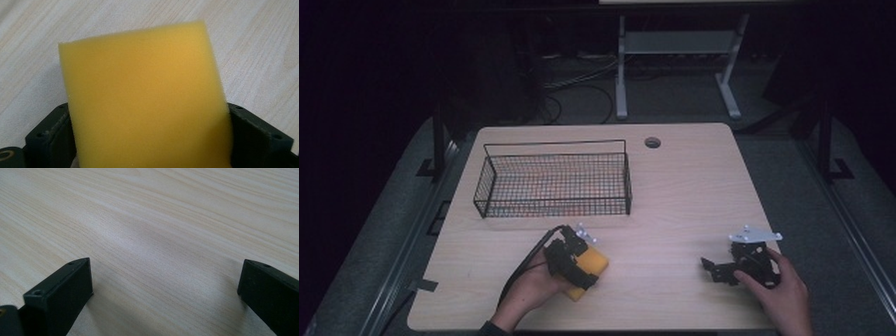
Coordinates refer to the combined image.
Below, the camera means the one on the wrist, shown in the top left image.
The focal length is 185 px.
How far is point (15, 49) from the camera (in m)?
0.11
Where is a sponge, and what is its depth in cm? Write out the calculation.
Position in the image: (142, 103)
Edge pixels: (75, 137), (227, 109)
Span in the image = sqrt((227 - 75)^2 + (137 - 109)^2) = 155 px
True span ≈ 6.8 cm
Depth = focal length * true span / span in the image = 185 * 6.8 / 155 = 8.1 cm
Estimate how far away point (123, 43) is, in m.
0.08
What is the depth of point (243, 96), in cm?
11.7
